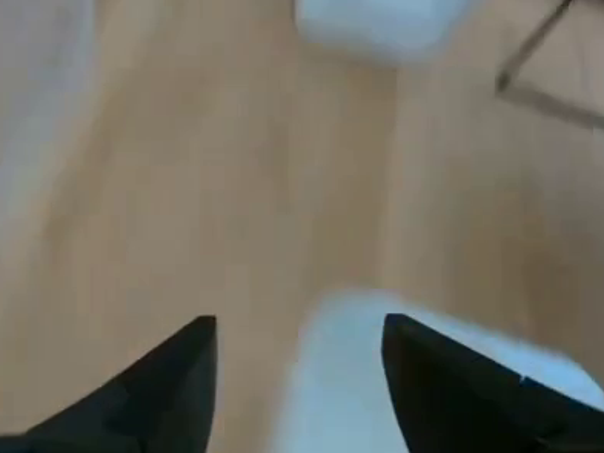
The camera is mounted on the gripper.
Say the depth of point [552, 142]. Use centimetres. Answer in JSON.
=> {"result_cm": 43.4}
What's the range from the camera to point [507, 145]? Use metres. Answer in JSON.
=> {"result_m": 0.415}
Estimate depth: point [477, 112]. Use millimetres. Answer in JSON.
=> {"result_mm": 423}
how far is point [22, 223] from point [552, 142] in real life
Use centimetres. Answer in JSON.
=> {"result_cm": 40.4}
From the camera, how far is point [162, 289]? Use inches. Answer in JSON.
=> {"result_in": 10.5}
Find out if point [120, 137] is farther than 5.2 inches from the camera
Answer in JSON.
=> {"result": true}
